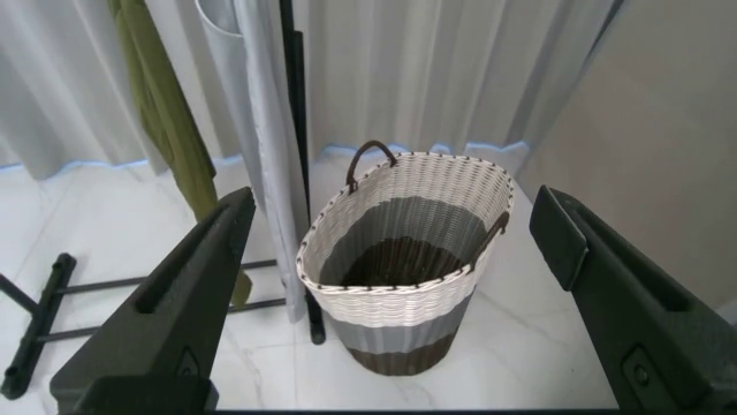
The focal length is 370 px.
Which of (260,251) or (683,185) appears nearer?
(683,185)

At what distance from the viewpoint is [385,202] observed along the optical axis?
3.207ft

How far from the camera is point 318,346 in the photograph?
3.365ft

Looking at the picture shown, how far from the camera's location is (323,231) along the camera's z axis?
0.752m

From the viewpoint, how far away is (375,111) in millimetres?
1463

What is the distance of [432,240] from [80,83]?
126.6 centimetres

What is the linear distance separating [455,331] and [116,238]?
111.3 centimetres

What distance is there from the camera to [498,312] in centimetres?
114.8

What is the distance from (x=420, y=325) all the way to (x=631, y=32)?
3.527 ft

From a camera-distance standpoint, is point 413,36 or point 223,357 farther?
point 413,36

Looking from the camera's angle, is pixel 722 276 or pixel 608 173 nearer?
pixel 722 276

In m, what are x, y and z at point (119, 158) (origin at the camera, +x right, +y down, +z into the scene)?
(-0.973, -0.196, 1.456)

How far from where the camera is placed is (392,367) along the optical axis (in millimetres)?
920

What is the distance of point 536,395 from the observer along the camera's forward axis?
980 millimetres

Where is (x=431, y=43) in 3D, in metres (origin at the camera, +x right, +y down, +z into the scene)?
(0.226, -0.553, 1.239)

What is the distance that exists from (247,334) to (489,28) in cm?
124.6

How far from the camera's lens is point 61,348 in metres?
0.963

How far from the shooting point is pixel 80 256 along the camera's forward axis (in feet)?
3.809

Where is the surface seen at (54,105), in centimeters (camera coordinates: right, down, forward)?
(-108.6, -35.9, 128.1)

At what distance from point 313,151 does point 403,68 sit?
18.87 inches

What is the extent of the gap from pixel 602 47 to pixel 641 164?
0.413 metres
